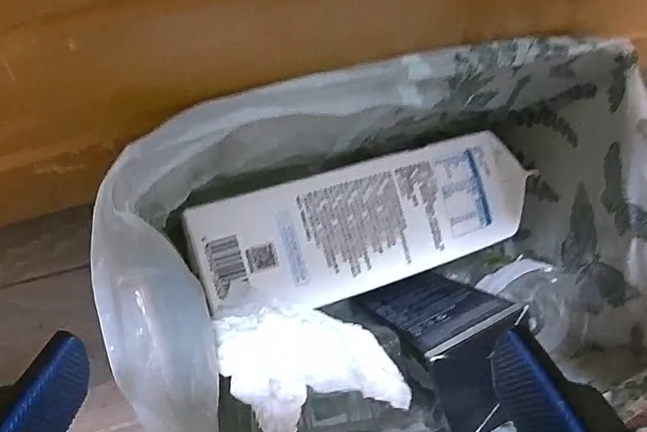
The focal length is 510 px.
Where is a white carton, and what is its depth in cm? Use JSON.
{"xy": [320, 239], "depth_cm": 27.3}
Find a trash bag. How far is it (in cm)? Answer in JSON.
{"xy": [566, 102], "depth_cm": 28.0}
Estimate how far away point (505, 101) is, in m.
0.269
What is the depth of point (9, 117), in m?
0.137
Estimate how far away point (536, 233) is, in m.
0.320
